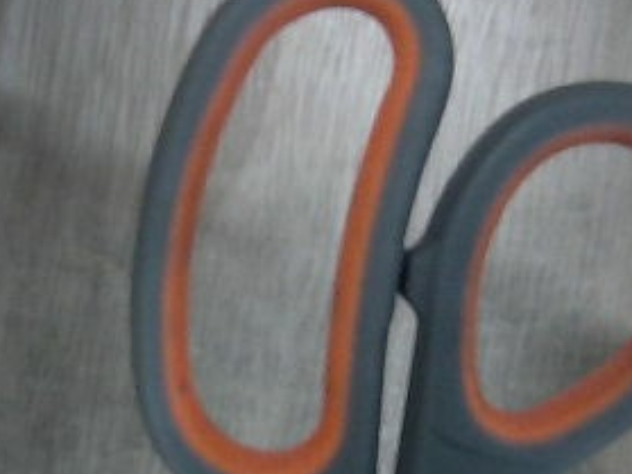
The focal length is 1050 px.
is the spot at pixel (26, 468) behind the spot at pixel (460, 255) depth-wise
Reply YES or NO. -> YES
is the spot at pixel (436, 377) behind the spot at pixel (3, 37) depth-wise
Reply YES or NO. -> NO
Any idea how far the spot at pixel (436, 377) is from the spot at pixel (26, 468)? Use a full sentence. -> The Euclidean distance from the spot at pixel (436, 377) to the spot at pixel (26, 468) measures 100 mm.
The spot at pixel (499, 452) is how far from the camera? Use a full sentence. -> The spot at pixel (499, 452) appears at a camera distance of 136 mm.
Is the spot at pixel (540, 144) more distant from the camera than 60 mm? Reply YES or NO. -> YES
